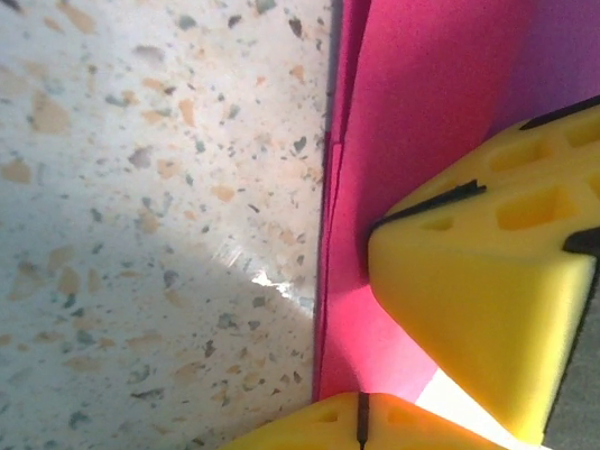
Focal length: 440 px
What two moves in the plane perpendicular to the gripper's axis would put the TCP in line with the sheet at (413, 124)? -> Right by 9 mm; up by 58 mm
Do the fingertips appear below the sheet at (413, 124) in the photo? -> Yes
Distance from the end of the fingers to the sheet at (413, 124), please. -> Approx. 61 mm
